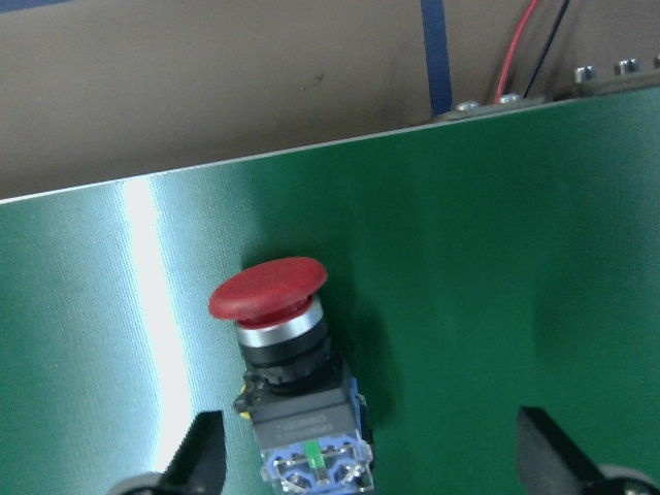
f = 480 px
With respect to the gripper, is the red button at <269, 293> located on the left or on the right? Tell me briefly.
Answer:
From the hand's current position, the red button at <269, 293> is to the left.
